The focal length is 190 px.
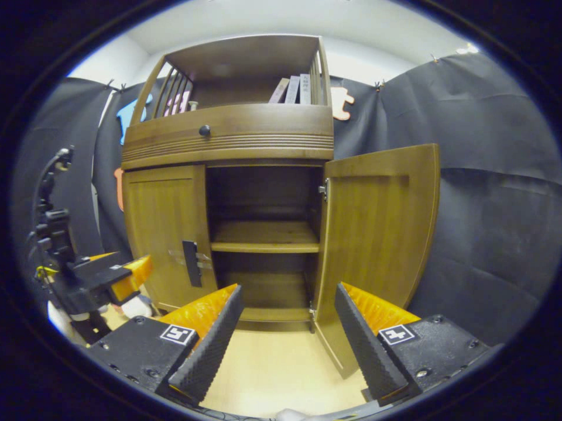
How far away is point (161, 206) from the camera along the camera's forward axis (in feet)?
1.319

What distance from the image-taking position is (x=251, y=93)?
68.7 centimetres

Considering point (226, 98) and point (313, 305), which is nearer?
point (313, 305)

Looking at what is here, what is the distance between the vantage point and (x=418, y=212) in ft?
0.486

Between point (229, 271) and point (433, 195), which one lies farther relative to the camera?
point (229, 271)

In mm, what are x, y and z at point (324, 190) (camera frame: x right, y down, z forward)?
(95, -51, 403)

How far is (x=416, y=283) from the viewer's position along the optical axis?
14.1 cm

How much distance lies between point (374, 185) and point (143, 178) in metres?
0.507

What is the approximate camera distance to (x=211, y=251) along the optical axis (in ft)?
1.426

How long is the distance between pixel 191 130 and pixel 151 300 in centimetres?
62.8

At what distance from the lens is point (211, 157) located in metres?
0.374

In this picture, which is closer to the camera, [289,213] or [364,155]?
[364,155]

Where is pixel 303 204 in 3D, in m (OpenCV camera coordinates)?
(0.094, -0.029, 0.774)

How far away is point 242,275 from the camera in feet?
2.512

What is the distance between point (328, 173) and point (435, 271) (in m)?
0.738

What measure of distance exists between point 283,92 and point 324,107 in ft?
1.008

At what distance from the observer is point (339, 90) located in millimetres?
885
